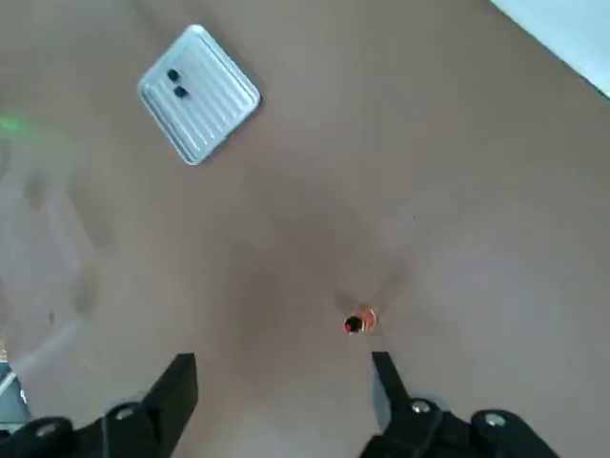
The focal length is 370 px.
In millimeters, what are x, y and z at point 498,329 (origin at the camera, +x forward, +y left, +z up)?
(520, -273, -140)

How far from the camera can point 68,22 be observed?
3.029 ft

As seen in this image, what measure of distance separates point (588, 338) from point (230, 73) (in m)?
0.74

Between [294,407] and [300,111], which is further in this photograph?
[300,111]

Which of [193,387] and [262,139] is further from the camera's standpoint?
[262,139]

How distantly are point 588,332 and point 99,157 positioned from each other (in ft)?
3.14

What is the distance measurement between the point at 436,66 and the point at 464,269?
1.090ft

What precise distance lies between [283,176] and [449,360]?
403 mm

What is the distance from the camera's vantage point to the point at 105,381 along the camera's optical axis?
2.427ft

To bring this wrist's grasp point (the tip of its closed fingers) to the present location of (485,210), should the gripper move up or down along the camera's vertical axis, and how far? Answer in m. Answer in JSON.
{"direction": "up", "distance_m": 0.085}

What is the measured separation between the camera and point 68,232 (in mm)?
830

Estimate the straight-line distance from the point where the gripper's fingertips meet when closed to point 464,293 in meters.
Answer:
0.46

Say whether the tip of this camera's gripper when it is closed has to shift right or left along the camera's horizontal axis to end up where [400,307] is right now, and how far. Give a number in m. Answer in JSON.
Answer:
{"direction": "right", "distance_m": 0.154}

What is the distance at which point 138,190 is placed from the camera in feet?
2.55

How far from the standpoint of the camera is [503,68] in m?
0.56

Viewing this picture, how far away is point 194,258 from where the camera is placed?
0.71 meters

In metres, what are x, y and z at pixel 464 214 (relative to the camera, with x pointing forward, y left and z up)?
(0.557, -0.240, 0.025)

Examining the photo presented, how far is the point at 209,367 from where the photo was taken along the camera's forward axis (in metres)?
0.67

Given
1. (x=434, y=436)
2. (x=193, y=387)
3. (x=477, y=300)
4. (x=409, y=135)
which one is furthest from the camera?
(x=409, y=135)

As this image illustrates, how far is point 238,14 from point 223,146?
279 millimetres

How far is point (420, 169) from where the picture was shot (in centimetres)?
58.8

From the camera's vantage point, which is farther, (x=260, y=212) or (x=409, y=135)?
(x=260, y=212)

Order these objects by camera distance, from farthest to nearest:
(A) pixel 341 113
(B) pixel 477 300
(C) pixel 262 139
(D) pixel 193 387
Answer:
(C) pixel 262 139
(A) pixel 341 113
(B) pixel 477 300
(D) pixel 193 387

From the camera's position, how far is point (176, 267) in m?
0.72

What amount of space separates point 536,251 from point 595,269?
2.84 inches

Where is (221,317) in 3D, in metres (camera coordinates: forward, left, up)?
(0.672, 0.154, -0.158)

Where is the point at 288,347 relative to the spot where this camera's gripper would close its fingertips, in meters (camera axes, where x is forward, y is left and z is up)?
(0.466, 0.022, -0.143)
